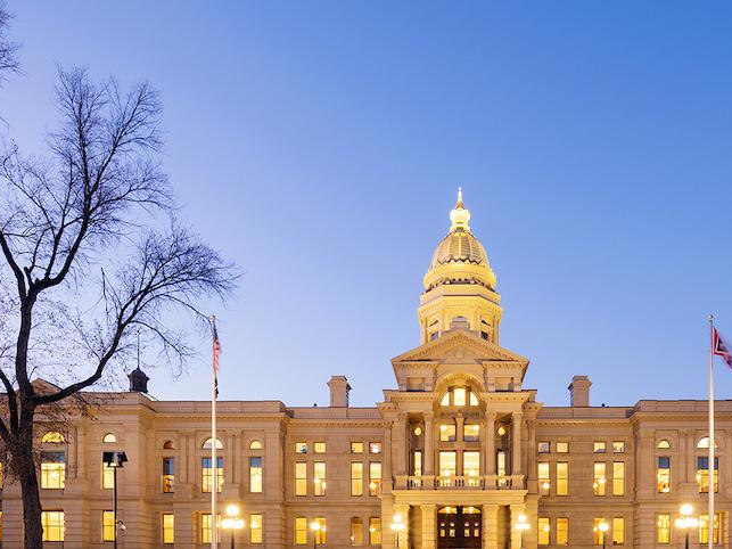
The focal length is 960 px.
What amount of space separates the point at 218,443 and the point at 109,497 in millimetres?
8301

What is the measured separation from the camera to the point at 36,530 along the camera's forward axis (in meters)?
24.6

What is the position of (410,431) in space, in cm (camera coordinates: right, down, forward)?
(344, 1206, 7402)

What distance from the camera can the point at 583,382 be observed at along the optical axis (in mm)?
77321

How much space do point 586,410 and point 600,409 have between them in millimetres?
1083

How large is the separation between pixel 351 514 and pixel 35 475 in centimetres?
5228

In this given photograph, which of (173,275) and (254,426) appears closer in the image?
(173,275)

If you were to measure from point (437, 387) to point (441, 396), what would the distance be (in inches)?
68.8

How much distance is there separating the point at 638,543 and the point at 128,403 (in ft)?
127

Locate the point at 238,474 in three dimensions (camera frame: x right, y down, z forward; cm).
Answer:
(-943, 1492, 7302)

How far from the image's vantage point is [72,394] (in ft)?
85.0

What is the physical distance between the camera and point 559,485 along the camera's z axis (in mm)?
74249

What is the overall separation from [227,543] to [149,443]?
943cm

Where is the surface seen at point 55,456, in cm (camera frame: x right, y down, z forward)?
(-2190, 1288, 7067)

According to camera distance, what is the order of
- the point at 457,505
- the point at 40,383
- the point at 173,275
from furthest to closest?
1. the point at 457,505
2. the point at 40,383
3. the point at 173,275

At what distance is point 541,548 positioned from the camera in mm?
73154

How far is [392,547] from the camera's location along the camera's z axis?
69.3 meters

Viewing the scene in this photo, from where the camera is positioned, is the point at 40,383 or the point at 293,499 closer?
the point at 40,383

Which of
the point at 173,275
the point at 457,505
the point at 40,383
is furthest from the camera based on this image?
the point at 457,505

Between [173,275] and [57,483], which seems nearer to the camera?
[173,275]

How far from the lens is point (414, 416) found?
240ft

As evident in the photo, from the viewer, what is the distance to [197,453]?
242ft

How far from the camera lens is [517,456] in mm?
69749
